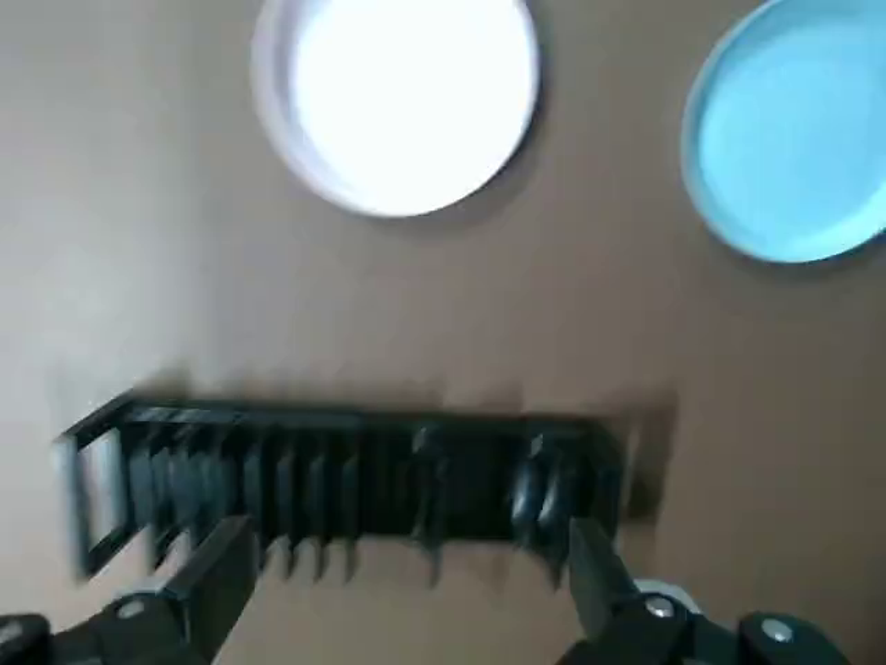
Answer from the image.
To face the white plate seen at (399,97) head-on, the hand should translate 25 mm left and 196 mm up.
To face the blue plate seen at (789,132) head-on, the hand should translate 260 mm right and 175 mm up.
In the gripper's forward direction, the gap from the tips to the drying rack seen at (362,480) measures 268 mm.
The drying rack lies to the gripper's left.
Along the tool axis, the white plate seen at (399,97) sits beyond the tool tip by 248 mm.
